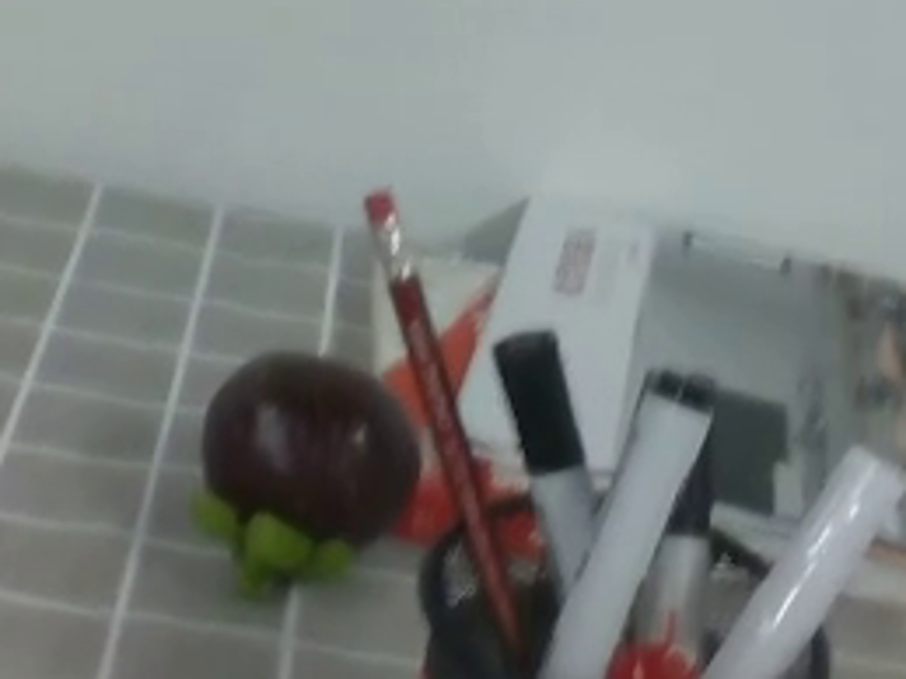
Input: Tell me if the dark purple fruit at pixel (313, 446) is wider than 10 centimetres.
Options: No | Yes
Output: No
